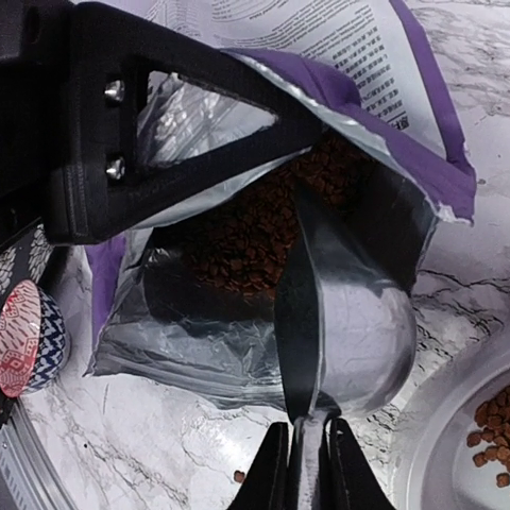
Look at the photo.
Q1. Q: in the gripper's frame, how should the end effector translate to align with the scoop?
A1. Right by 0.009 meters, then up by 0.035 meters

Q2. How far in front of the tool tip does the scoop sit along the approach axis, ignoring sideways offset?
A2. Roughly 0.009 meters

